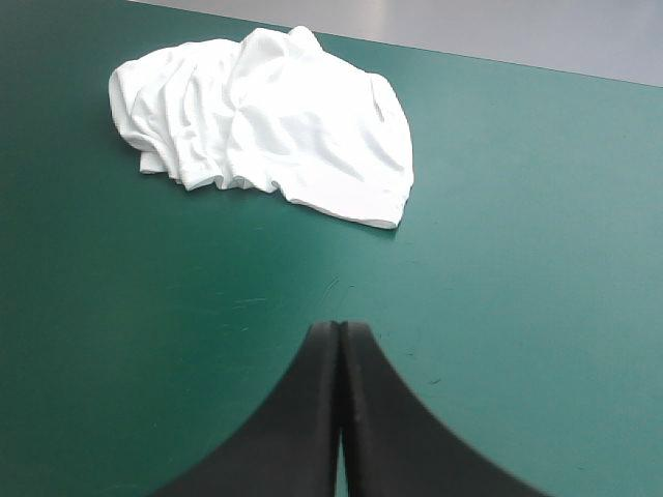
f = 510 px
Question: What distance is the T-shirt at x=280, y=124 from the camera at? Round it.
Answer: Around 52 cm

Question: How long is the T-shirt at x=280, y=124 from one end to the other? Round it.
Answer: Around 31 cm

